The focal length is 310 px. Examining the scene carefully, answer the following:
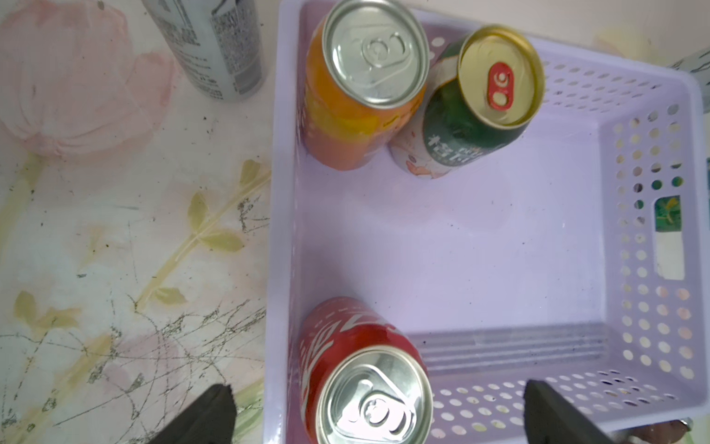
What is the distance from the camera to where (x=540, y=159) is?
30.2 centimetres

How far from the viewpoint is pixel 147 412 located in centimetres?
22.6

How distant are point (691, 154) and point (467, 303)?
0.721 ft

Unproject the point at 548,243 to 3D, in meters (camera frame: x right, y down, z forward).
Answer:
(0.192, 0.020, 0.296)

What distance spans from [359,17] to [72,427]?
0.964 feet

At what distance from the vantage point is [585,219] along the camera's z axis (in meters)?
0.307

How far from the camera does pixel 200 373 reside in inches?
9.19

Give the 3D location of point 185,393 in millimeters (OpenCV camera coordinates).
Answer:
(-119, 114, 231)

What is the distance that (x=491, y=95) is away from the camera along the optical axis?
16.4 centimetres

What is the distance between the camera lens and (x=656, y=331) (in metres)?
0.258

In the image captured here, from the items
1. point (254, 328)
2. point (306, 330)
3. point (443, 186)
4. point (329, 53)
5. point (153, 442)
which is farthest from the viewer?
point (443, 186)

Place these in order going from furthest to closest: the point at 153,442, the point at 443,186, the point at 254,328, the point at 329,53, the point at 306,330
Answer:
the point at 443,186 → the point at 254,328 → the point at 306,330 → the point at 329,53 → the point at 153,442

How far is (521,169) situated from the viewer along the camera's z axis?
0.296 m

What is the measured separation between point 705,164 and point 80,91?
1.585ft

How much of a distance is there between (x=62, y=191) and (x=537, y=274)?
15.15 inches

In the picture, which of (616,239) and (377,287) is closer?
(377,287)

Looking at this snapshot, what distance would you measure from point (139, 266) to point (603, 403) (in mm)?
354

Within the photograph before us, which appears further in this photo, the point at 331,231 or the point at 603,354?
the point at 603,354

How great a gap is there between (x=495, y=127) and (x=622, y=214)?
23.3 centimetres

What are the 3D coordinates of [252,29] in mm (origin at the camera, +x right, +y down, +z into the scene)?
(-59, -106, 190)

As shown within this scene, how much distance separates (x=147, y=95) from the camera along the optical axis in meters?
0.241

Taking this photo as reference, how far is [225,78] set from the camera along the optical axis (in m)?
0.214
